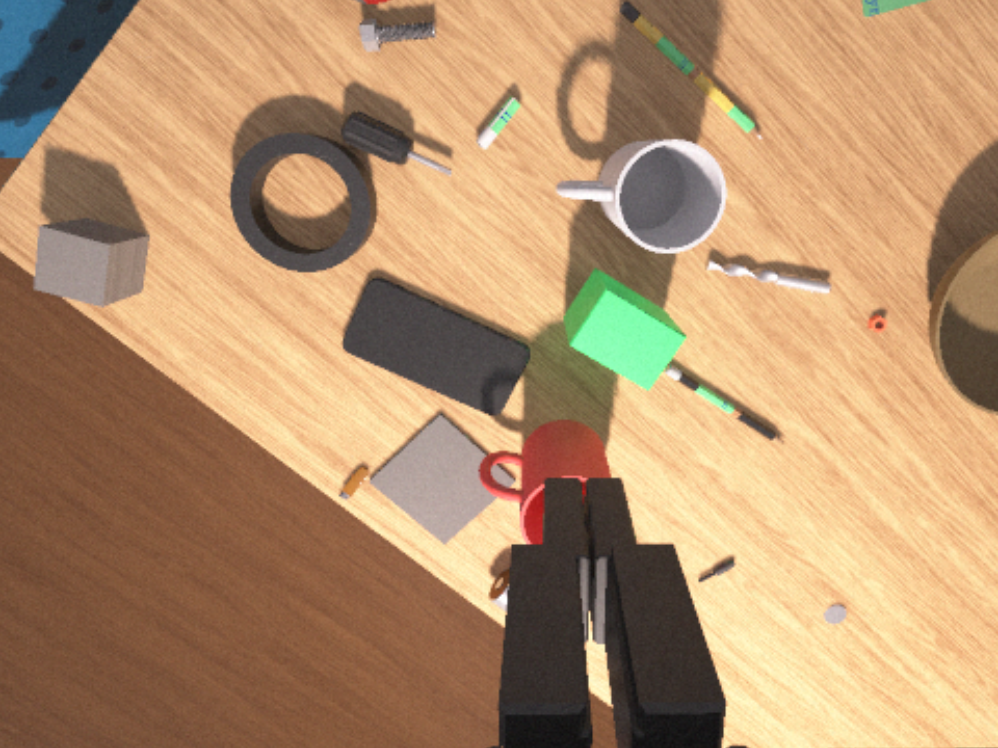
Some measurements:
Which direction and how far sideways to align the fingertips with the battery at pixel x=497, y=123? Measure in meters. left 0.046
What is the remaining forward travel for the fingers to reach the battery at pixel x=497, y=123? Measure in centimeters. 34.5
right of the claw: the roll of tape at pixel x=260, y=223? no
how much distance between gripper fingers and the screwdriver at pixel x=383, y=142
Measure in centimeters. 36.9
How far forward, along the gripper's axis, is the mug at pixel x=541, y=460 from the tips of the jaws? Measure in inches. 11.8
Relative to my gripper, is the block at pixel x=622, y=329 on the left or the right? right
